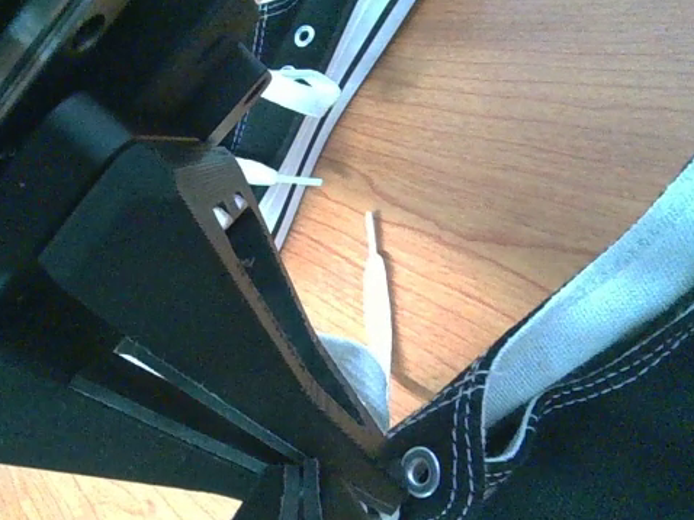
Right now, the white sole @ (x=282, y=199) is 16.2 centimeters from the gripper tips.
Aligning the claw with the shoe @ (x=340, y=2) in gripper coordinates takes 1.4 centimeters to the right and 7.8 centimeters up.
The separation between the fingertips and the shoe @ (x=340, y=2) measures 19.9 centimeters.
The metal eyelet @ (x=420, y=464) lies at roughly 11.9 centimeters from the camera.
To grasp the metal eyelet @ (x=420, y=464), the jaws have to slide right.
